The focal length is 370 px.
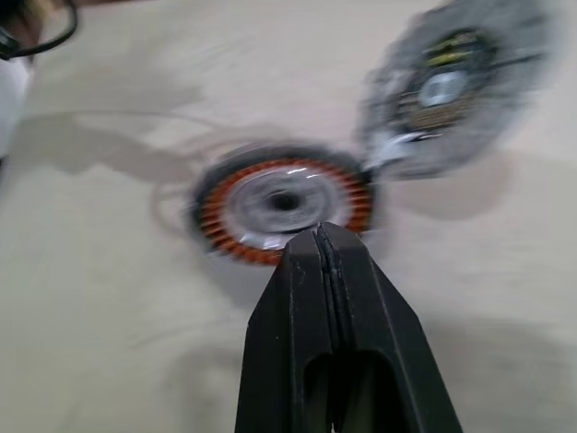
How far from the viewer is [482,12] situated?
152 millimetres

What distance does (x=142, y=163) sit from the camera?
0.843 ft

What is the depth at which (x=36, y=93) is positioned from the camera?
0.37 m

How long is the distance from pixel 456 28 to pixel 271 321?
163 mm

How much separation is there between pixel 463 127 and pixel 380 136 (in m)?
0.04

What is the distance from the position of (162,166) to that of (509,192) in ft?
0.72

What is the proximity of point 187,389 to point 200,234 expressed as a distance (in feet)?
0.22

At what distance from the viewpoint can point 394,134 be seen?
17.5 cm

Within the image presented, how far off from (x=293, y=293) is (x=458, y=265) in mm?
132

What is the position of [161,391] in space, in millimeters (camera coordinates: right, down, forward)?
(-49, 67, 138)

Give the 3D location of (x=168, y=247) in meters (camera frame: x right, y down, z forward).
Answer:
(-0.065, 0.017, 0.195)

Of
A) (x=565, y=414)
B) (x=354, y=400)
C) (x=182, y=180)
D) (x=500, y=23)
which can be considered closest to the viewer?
(x=354, y=400)

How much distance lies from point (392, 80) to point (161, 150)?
0.553 ft

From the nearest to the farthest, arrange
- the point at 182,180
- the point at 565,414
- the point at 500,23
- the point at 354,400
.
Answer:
1. the point at 354,400
2. the point at 565,414
3. the point at 500,23
4. the point at 182,180

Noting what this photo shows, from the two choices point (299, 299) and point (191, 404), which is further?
point (191, 404)

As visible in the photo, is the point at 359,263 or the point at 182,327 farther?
the point at 182,327

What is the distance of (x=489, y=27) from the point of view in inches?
5.80

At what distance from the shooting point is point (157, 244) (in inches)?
7.74

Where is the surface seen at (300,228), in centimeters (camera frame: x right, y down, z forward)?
(0.5, 0.6, 16.4)

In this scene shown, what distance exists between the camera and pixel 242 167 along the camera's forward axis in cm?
20.2

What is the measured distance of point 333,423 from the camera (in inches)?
2.59

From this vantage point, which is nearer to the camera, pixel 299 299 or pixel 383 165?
pixel 299 299

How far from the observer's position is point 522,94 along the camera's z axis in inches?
5.08
